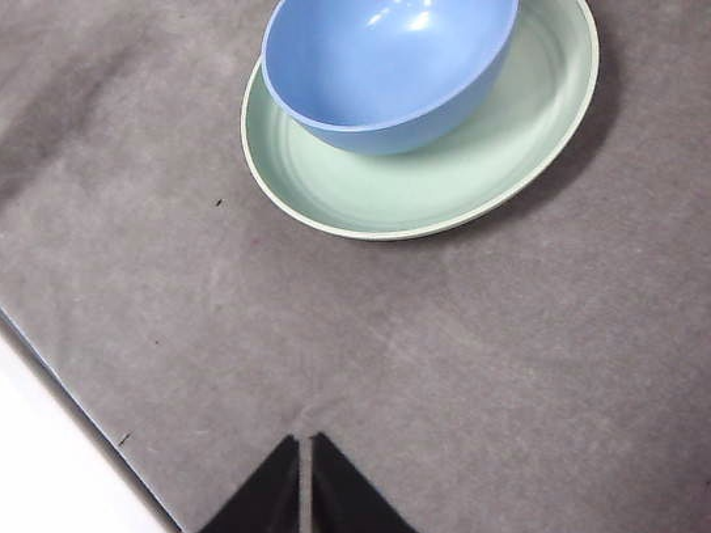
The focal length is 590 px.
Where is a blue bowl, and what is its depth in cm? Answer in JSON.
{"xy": [377, 77], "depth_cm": 35.9}
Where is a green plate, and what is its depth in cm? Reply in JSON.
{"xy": [432, 189], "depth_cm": 32.3}
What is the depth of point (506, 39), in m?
0.270
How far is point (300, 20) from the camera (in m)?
0.344
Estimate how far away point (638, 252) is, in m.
0.279
